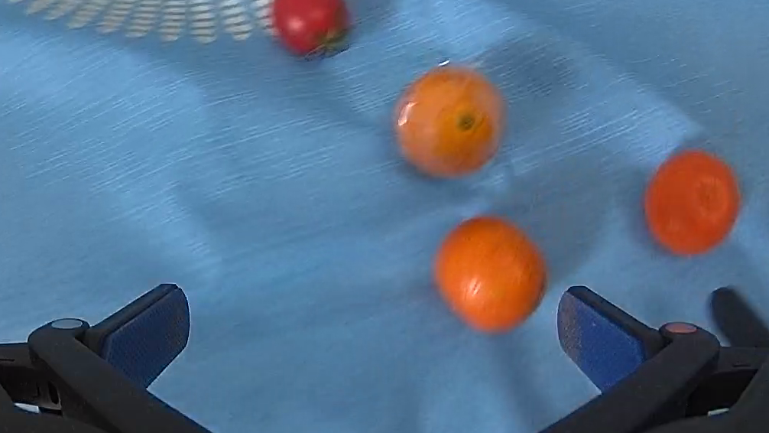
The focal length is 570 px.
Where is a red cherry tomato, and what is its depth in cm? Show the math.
Position in the image: (309, 16)
Edges: (271, 18), (347, 13)
Apparent span = sqrt((347 - 271)^2 + (18 - 13)^2) = 76 px
Physical span: about 2.9 cm
Depth = focal length * physical span / apparent span = 570 * 2.9 / 76 = 21.8 cm
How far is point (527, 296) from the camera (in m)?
0.162
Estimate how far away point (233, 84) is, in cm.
21.2
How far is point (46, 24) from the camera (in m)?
0.221
